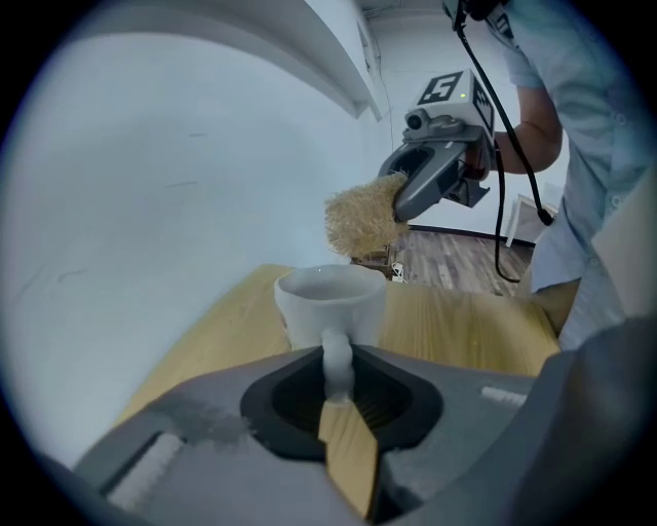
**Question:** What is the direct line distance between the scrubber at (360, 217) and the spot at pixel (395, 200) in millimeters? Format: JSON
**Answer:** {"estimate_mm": 40}

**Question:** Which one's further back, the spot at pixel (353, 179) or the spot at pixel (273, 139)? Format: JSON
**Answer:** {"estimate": "spot at pixel (353, 179)"}

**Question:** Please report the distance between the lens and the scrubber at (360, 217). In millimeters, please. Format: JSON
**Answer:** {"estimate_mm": 119}

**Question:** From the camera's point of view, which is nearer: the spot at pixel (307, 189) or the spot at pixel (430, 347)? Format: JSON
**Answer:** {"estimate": "spot at pixel (430, 347)"}

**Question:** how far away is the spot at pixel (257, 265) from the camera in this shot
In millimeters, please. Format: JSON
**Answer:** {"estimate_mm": 400}

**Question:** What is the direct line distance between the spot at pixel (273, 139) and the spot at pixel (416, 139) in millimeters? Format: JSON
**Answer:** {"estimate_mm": 414}

